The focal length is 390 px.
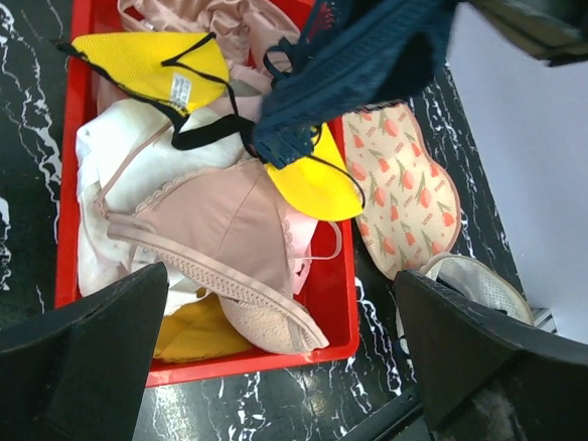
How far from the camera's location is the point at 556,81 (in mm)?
676

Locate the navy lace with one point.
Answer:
[358,58]

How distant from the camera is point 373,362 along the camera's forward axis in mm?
534

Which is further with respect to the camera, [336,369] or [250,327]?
[336,369]

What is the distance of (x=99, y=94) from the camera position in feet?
1.12

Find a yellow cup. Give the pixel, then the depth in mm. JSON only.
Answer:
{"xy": [137, 63], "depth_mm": 342}

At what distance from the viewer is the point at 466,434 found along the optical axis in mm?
92

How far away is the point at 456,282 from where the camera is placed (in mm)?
529

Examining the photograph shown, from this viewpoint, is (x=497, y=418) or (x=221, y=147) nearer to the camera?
(x=497, y=418)

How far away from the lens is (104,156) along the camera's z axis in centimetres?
31.6

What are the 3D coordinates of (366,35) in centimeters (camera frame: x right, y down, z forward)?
(4.7, -12.0, 25.5)

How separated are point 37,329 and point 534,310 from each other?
915mm

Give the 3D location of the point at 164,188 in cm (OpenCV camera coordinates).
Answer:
(-11.2, -2.7, 33.7)

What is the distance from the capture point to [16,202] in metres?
0.35

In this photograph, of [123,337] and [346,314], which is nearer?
[123,337]

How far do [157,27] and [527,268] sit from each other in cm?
79.2

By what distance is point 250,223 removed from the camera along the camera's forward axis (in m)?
0.38

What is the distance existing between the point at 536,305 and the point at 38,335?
3.049 ft

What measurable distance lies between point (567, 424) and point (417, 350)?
2.59 inches
